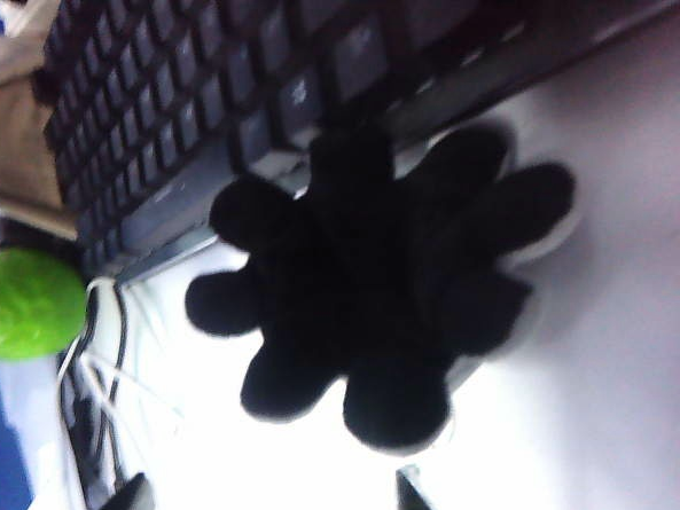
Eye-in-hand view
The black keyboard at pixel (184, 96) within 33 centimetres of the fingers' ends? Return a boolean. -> true
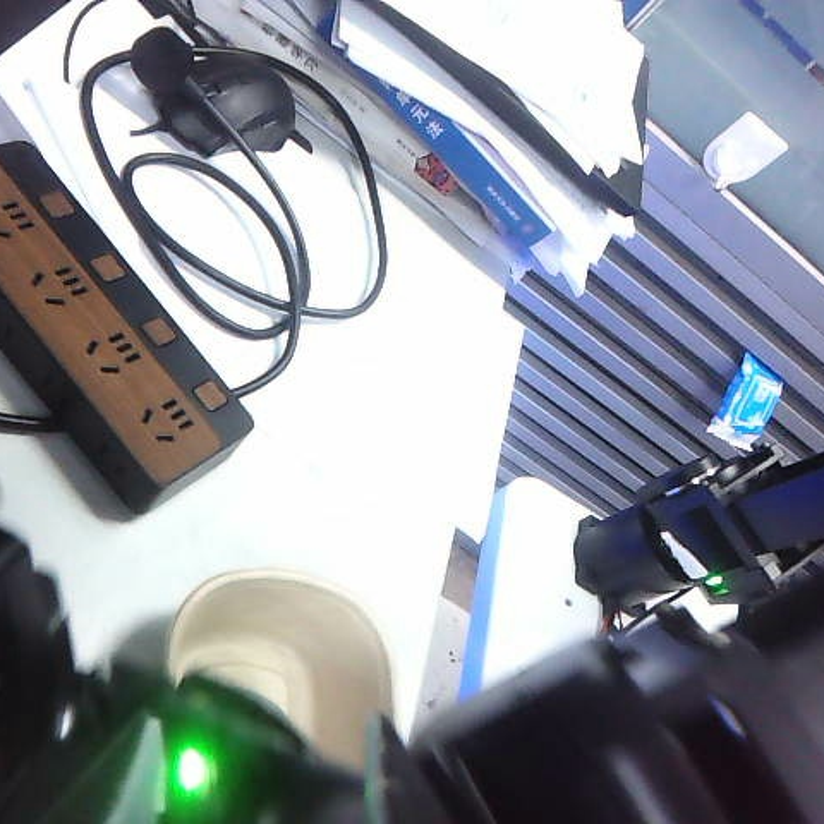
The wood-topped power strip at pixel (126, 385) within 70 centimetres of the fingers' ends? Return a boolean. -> true
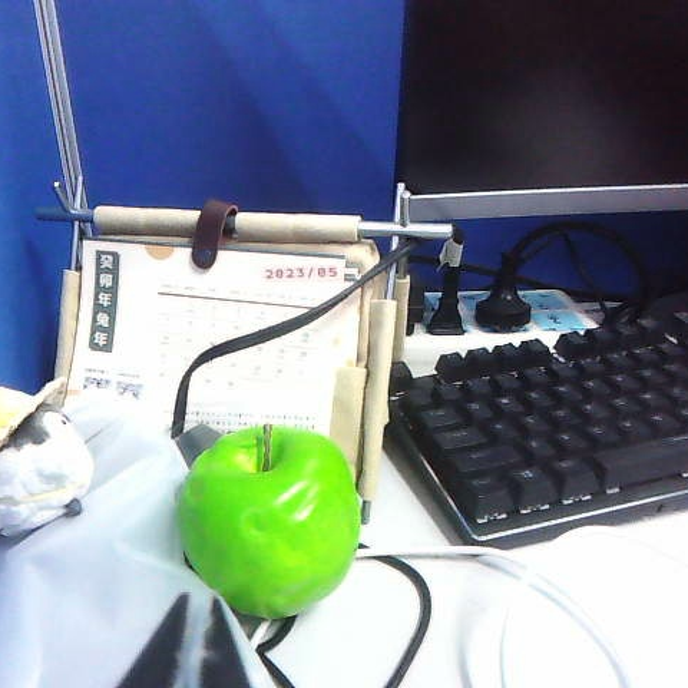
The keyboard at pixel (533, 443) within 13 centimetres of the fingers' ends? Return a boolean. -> false
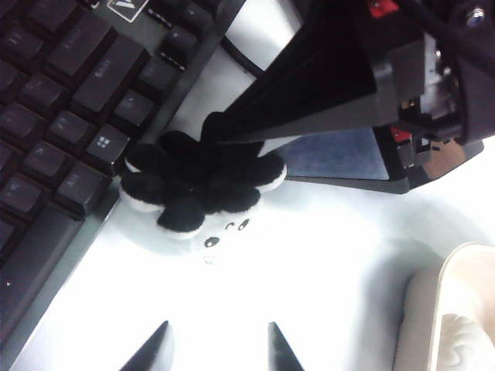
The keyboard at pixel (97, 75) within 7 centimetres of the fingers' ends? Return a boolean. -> false
